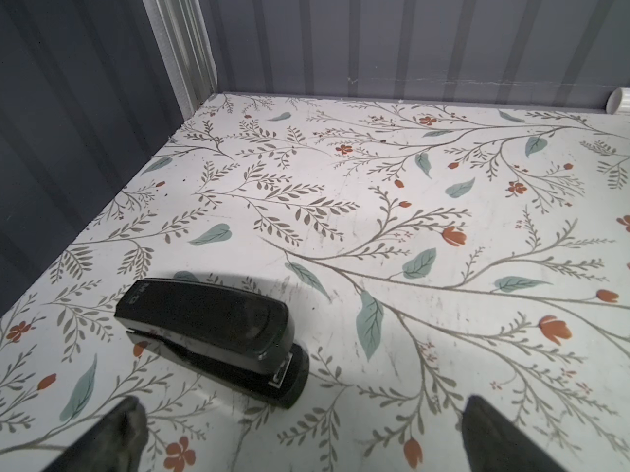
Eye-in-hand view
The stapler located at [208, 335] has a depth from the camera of 15 centimeters.
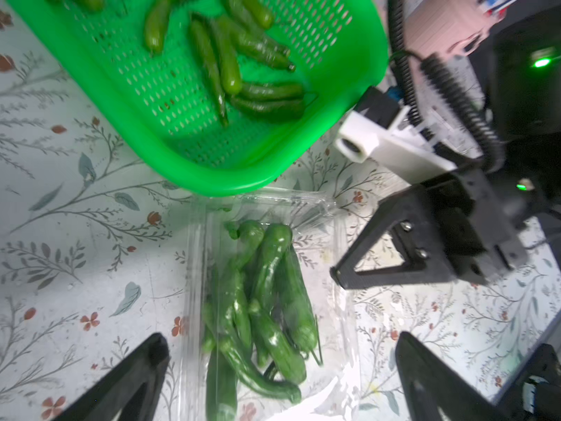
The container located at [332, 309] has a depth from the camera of 27 centimeters.
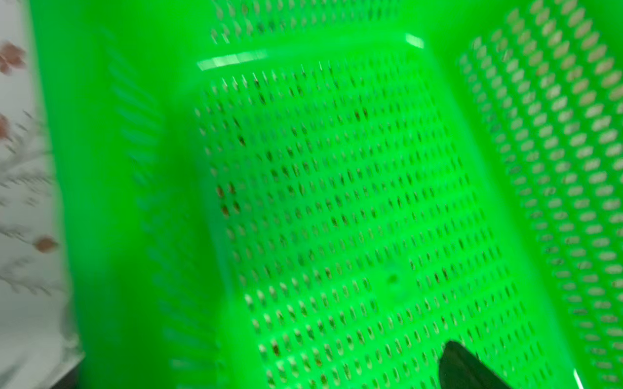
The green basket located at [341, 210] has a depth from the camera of 20 centimeters.
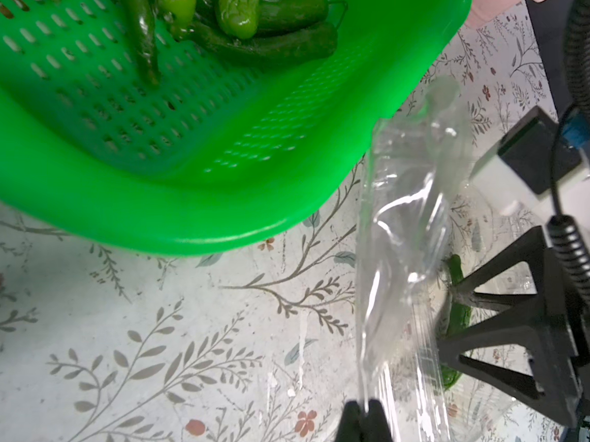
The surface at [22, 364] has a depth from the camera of 15 centimeters.
